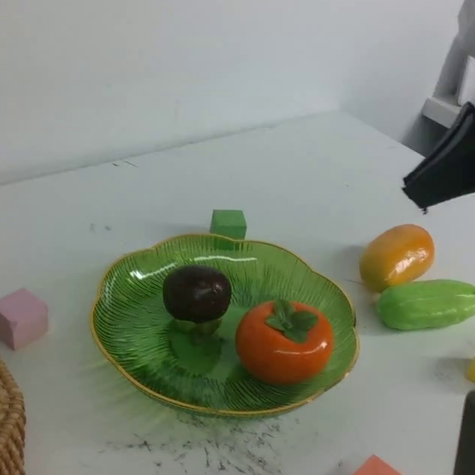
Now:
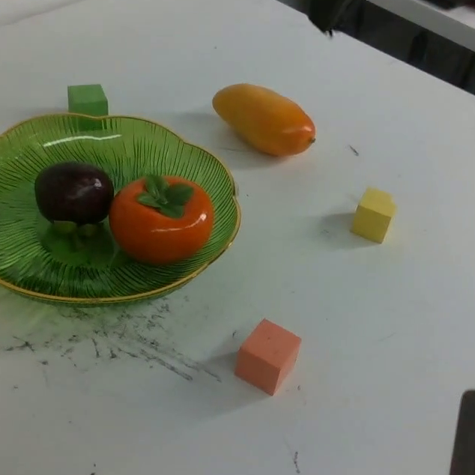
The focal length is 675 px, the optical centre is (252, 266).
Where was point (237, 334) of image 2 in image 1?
[343, 465]
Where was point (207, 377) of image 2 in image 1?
out of view
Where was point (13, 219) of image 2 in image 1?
[148, 323]
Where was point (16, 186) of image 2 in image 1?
[156, 293]
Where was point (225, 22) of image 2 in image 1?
[358, 161]
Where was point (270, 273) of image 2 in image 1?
[382, 408]
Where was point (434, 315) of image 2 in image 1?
out of view
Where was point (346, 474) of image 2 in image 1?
out of view
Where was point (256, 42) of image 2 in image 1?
[386, 182]
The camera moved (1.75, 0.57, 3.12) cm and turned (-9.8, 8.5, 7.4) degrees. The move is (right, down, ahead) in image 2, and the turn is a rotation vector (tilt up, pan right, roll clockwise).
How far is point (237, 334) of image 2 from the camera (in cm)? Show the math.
Same point in image 1: (343, 465)
Lens distortion: small
Without the rotation = (343, 465) rotated by (9.8, -8.5, -7.4) degrees = (257, 337)
Parallax in x = 257 - 237 = 20 px
Pixels from centre = 257 - 252 = 5 px
Depth = (focal length * move right - pixels from centre * move ahead) / parallax = (675 * 1.75 - 5 * 3.12) / 20 = (1181.25 - 15.6) / 20 = 1165.65 / 20 = 58.3 cm
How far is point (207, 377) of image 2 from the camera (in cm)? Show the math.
Same point in image 1: out of view, so can't triangulate
Depth ~ 53.2 cm
